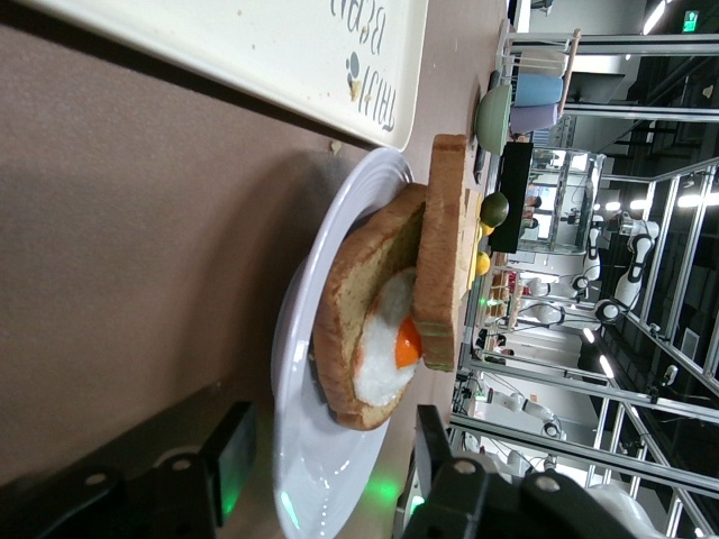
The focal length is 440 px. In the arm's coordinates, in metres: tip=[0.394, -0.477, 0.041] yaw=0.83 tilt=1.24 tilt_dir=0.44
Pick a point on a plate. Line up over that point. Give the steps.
Plate: at (294, 372)
Spot straight below the gripper: (295, 427)
Error right in the image ≈ 0.001 m
Error up in the image ≈ 0.028 m
Image right, in the arm's axes = (cos(yaw), sin(yaw)) = (cos(0.83), sin(0.83)) = (0.675, 0.738)
Image up, in the arm's axes = (-sin(yaw), cos(yaw)) = (-0.738, 0.675)
Move = error right · image right + error up · image up = 0.001 · (0.675, 0.738) + 0.028 · (-0.738, 0.675) = (-0.020, 0.020) m
Target = tip + move = (0.394, -0.477) + (-0.020, 0.020) = (0.374, -0.457) m
Distance to move = √((-0.020)² + 0.020²) = 0.028 m
Lined up before moving (within 0.02 m)? 0.028 ≥ 0.02, so no
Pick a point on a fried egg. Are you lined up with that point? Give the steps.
Fried egg: at (388, 348)
Spot straight below the gripper: (295, 427)
Error right in the image ≈ 0.090 m
Error up in the image ≈ -0.021 m (as if seen from straight overhead; perspective puts the point's pixel above the landing spot)
Image right, in the arm's axes = (cos(yaw), sin(yaw)) = (cos(0.83), sin(0.83)) = (0.675, 0.738)
Image up, in the arm's axes = (-sin(yaw), cos(yaw)) = (-0.738, 0.675)
Move = error right · image right + error up · image up = 0.090 · (0.675, 0.738) + (-0.021) · (-0.738, 0.675) = (0.076, 0.052) m
Target = tip + move = (0.394, -0.477) + (0.076, 0.052) = (0.470, -0.425) m
Distance to move = √(0.076² + 0.052²) = 0.092 m
Lined up (within 0.02 m)? 0.092 ≥ 0.02, so no
